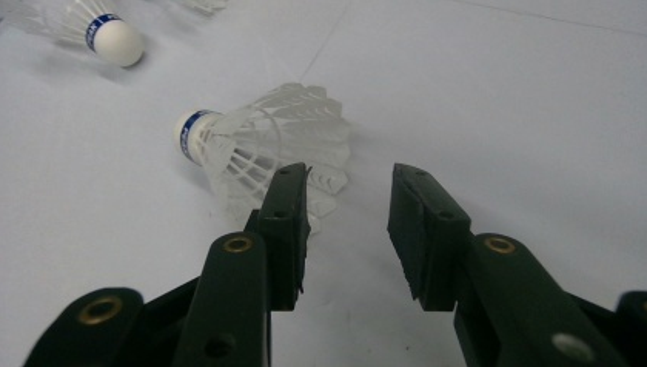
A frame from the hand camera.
[request] For this image, is the camera closer to the surface at <37, 134> or not, when compared with the surface at <341, 193>? Return a boolean.
[reply] false
[request] Relative to the camera, is the surface at <148, 87> farther off than the surface at <472, 127>? Return a boolean.
[reply] true
[request] I want to know how far the surface at <407, 37> is from the camera. (in cm) Reply in plain English.
[reply] By my estimate, the surface at <407, 37> is 18.0 cm from the camera.
[request] Work out how far the surface at <148, 87> is from the surface at <472, 127>. (in cm) Reply in plain English.
[reply] A string stretched from the surface at <148, 87> to the surface at <472, 127> would measure 18.0 cm.
[request] Is the surface at <331, 340> more than 21 cm from where the picture was taken? Return a boolean.
[reply] false
[request] what depth is the surface at <107, 228> at
(in cm) Reply in plain English.
[reply] From the viewpoint of this photo, the surface at <107, 228> is 16.2 cm away.
[request] Determine the distance from the surface at <107, 228> to the surface at <407, 37>. (in cm) Reply in plain English.
[reply] As the crow flies, the surface at <107, 228> to the surface at <407, 37> is 18.2 cm.
